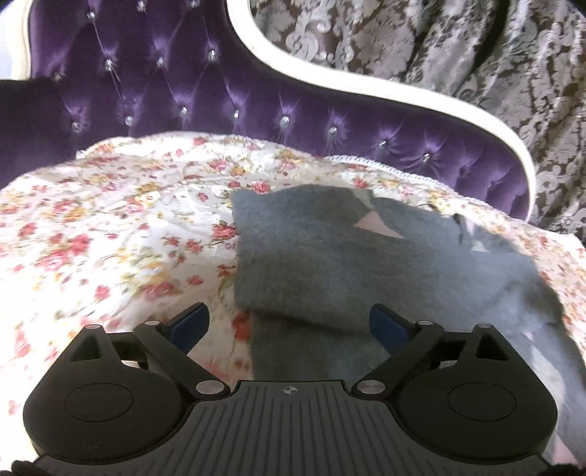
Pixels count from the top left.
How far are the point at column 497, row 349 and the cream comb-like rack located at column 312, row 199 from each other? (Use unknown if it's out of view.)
unknown

What's the distance from my viewpoint to the point at column 511, row 149?
44.0 centimeters

Give me the range from the camera to the floral sheet located at column 110, row 227. (Use unknown if it's out of view.)
20.5 centimeters

Find the depth of the point at column 289, row 82.
43.3 centimeters

